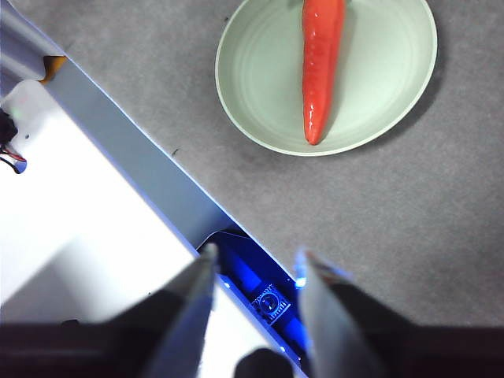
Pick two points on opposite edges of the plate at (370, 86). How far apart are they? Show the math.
Real size ≈ 18.9 cm
Opposite edges: (215, 78), (430, 78)
Apparent size = 430 - 215 = 215 px
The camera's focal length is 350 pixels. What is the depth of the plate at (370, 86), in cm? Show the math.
Distance from the camera = focal length * real size / apparent size = 350 * 18.9 / 215 = 30.8 cm
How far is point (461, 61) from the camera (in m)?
0.309
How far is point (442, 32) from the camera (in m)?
0.319
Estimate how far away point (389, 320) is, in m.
0.082
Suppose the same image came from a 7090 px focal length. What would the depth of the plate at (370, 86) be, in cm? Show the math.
Distance from the camera = focal length * real size / apparent size = 7090 * 18.9 / 215 = 623.3 cm
